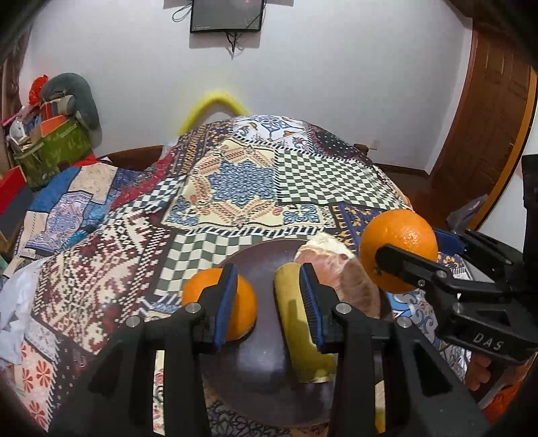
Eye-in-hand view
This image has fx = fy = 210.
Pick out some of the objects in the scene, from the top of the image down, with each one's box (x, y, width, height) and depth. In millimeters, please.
- yellow foam tube: [179, 91, 69, 44]; 1080 mm
- dark brown round plate: [200, 239, 134, 188]; 132 mm
- yellow foam tube: [274, 263, 62, 120]; 113 mm

